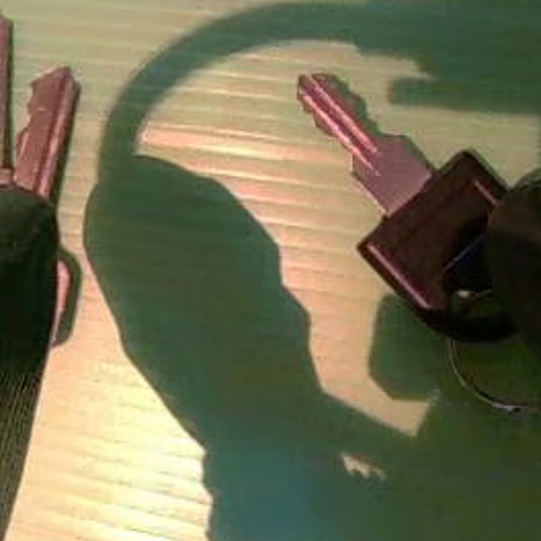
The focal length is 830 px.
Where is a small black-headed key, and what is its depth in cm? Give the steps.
Pixel: (423, 246)
Endpoints: (359, 249), (460, 152)
Size in pixels = √((460 − 359)² + (249 − 152)²) = 140 px
Actual size ≈ 1.9 cm
Depth = focal length × actual size ÷ size in pixels = 830 × 1.9 ÷ 140 = 11.3 cm
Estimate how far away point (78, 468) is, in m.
0.125
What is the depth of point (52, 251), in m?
0.101
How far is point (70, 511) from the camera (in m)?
0.125
